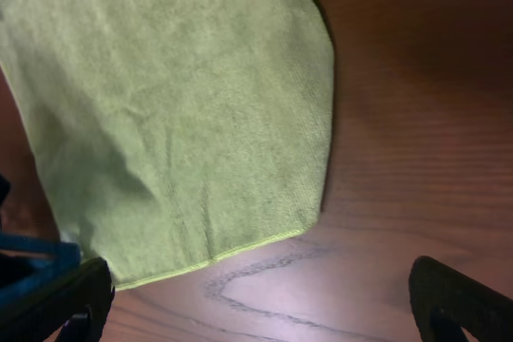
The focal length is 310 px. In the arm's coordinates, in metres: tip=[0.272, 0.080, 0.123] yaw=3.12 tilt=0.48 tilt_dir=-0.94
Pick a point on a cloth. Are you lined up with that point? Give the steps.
Cloth: pixel (173, 90)
Spot straight below the gripper: (312, 209)
Offset right in the image: about -0.113 m
Offset up in the image: about 0.091 m
Image right, in the arm's axes = (cos(yaw), sin(yaw)) = (cos(3.12), sin(3.12)) = (-1.000, 0.022)
Image up, in the arm's axes = (-sin(yaw), cos(yaw)) = (-0.022, -1.000)
Move = offset right * image right + offset up * image up = -0.113 * (-1.000, 0.022) + 0.091 * (-0.022, -1.000) = (0.111, -0.093) m
Goal = tip + move = (0.272, 0.080) + (0.111, -0.093) = (0.383, -0.013) m
Distance to move = sqrt(0.111^2 + (-0.093)^2) = 0.145 m
Lined up (within 0.02 m)? 0.145 >= 0.02, so no
